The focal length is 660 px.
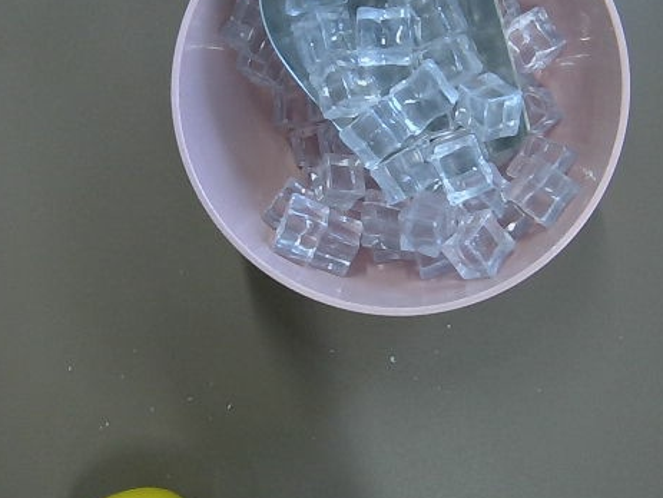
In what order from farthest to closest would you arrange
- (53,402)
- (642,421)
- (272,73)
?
(53,402) > (642,421) > (272,73)

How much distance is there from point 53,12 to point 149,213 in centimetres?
13.6

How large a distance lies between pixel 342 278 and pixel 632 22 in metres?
0.225

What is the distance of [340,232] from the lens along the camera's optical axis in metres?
0.322

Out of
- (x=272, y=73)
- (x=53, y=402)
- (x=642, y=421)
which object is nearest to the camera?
(x=272, y=73)

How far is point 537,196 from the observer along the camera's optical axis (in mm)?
304

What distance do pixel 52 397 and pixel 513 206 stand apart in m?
0.287

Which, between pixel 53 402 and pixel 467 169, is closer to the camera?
pixel 467 169

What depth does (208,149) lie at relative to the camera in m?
0.314

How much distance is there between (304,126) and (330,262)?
0.275 feet

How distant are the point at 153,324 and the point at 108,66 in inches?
6.15

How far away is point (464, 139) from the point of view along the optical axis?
0.294 metres

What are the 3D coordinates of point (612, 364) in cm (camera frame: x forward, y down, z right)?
(37.2, 6.5, 15.9)

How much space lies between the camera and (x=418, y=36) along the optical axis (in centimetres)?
29.6

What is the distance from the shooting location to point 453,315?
0.380 m

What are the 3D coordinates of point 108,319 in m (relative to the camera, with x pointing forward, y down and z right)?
(0.397, 0.042, -0.132)

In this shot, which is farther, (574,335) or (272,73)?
(574,335)

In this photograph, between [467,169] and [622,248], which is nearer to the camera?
[467,169]

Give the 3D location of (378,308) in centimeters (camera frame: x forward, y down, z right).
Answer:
(28.7, 2.6, 2.0)

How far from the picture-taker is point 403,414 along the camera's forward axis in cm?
38.2

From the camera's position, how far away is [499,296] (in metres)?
0.378

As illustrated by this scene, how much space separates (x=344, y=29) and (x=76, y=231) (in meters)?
0.206

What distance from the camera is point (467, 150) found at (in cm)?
29.5
